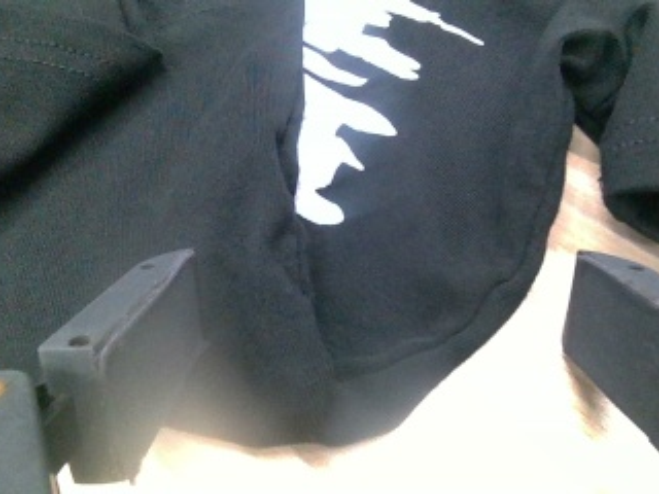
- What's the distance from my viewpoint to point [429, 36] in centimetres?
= 14.6
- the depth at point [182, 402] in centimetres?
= 8.4
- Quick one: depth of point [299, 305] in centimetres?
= 9.7
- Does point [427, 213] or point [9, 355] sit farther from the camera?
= point [427, 213]
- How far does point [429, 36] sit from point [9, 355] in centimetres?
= 14.4
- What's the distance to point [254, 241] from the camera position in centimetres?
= 10.2
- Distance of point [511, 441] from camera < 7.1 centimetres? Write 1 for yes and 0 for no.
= 0
